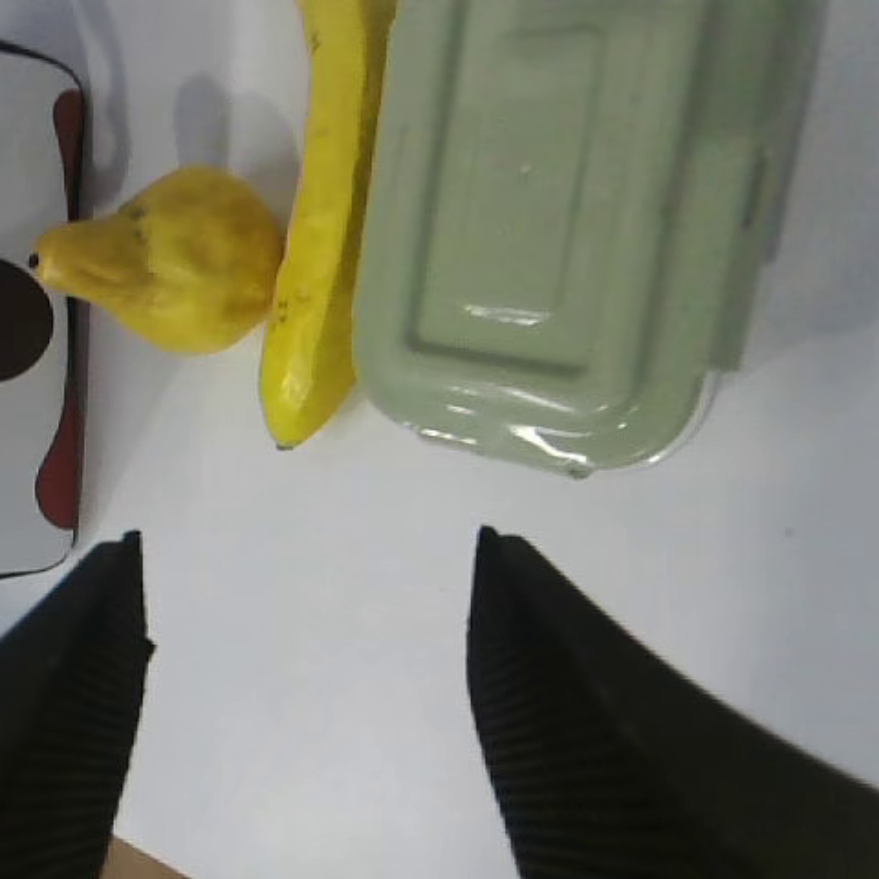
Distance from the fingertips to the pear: 21cm.
